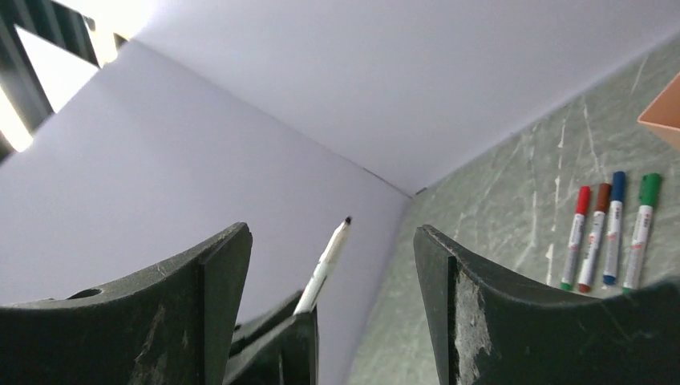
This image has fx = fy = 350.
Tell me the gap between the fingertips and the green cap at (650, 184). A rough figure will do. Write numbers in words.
Forty centimetres.
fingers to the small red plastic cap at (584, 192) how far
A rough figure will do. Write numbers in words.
Forty-three centimetres.
